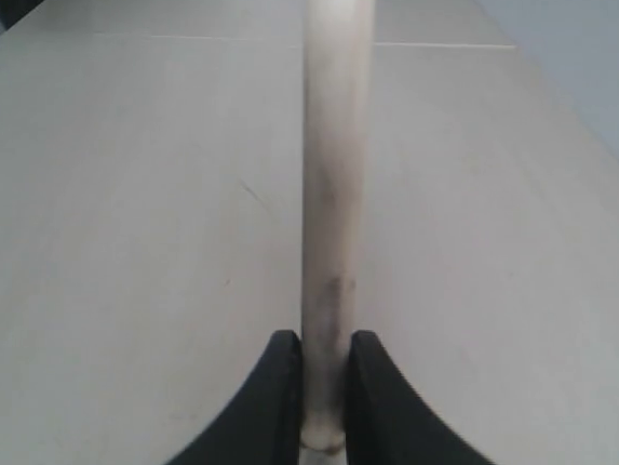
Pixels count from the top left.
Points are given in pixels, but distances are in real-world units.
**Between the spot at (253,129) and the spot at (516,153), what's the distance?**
24.6 centimeters

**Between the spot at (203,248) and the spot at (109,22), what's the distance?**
50.5 centimeters

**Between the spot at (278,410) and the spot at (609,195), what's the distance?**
43.5 centimeters

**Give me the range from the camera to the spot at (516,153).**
48.2 centimeters

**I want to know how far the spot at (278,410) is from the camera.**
8.4 centimeters

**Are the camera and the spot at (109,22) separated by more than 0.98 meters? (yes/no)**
no

